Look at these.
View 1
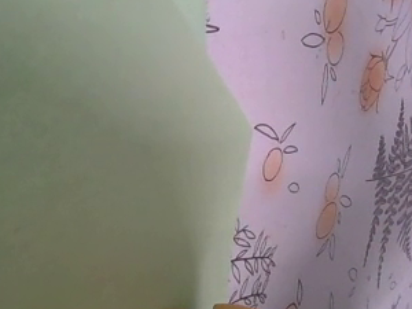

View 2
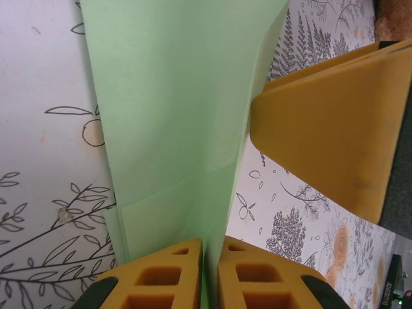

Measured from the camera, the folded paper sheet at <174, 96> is 9 cm away.
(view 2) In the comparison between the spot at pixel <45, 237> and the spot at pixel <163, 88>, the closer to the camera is the spot at pixel <45, 237>.
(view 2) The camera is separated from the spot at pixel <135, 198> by 8 cm.
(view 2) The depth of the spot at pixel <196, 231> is 10 cm.
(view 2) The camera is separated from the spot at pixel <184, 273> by 7 cm.
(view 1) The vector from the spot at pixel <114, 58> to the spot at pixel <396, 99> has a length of 14 cm.
